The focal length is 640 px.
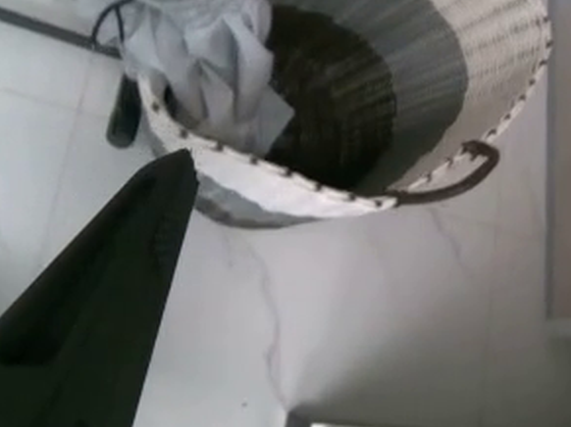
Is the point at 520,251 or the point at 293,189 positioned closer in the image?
the point at 293,189

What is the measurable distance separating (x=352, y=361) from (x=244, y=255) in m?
0.268

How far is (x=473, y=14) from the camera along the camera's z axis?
0.854 m

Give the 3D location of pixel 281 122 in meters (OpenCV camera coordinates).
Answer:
(-0.004, -0.153, 1.071)

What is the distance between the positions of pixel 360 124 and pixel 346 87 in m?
0.068

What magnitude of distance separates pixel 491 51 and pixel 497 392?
70.6 centimetres

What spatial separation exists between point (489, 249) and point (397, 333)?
281 millimetres

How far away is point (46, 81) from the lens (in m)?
0.968

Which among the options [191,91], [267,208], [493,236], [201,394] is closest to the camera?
[191,91]

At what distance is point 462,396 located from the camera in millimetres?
1196

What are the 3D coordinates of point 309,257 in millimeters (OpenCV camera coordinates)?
(44, 75, 1104)

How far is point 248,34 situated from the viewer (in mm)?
571

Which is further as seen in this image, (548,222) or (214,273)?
(548,222)

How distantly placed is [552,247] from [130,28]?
1060 millimetres

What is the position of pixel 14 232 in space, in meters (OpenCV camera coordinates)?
(-0.364, 0.024, 0.934)

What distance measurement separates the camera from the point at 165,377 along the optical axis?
0.989 metres

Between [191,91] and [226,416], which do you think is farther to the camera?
[226,416]

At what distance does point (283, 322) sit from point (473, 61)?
51.8cm

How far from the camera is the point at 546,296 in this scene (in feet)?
4.317

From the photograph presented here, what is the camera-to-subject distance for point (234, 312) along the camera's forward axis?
1.043 m

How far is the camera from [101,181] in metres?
0.984

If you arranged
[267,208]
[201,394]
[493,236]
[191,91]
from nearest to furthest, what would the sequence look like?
[191,91]
[267,208]
[201,394]
[493,236]

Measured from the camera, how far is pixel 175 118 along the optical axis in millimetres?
653
